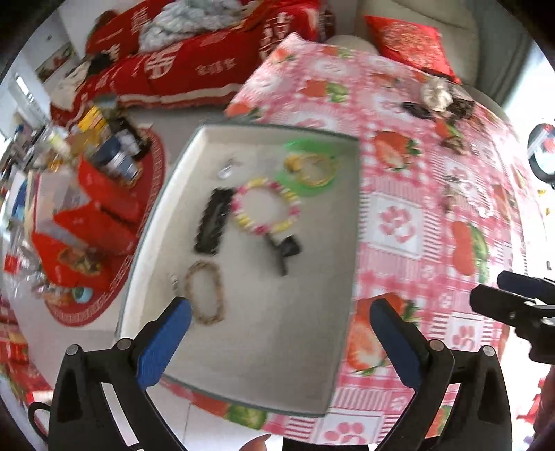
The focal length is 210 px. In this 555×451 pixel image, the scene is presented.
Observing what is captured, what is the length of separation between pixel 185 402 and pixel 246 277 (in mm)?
155

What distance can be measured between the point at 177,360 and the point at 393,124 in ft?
1.43

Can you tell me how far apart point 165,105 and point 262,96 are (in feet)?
3.84

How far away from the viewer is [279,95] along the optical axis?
313 millimetres

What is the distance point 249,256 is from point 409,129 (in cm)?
32.1

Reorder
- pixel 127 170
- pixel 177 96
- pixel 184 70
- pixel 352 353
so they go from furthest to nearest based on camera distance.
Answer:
pixel 177 96
pixel 184 70
pixel 127 170
pixel 352 353

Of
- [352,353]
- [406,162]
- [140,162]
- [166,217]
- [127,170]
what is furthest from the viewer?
[140,162]

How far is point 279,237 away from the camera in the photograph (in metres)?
0.21

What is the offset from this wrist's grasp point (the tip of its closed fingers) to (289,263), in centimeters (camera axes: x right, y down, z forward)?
(0.9, -0.9, 7.3)

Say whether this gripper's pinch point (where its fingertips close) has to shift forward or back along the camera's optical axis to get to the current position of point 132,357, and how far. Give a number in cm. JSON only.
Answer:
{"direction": "back", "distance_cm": 7.4}

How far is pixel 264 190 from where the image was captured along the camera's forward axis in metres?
0.23

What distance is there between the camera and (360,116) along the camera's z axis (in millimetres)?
285

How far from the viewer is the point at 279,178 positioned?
0.24 metres

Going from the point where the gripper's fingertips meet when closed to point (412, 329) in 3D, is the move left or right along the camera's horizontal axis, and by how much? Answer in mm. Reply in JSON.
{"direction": "right", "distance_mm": 58}

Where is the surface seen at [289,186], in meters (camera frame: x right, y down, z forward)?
(0.011, -0.056, 0.231)

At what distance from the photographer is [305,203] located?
0.23 meters

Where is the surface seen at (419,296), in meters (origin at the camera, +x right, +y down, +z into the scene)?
(0.150, 0.064, 0.188)

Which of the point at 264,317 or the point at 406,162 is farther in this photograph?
the point at 406,162

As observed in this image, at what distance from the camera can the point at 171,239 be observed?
219mm

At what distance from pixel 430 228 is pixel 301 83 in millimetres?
334

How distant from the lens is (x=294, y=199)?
222 millimetres

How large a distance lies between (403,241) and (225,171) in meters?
0.22

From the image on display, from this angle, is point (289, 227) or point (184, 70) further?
point (184, 70)

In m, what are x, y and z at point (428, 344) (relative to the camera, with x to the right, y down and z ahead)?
(0.060, 0.043, 0.063)

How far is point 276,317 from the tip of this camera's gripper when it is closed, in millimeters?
68

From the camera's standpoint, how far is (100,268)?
0.39 meters

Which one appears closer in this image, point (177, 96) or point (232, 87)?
point (232, 87)
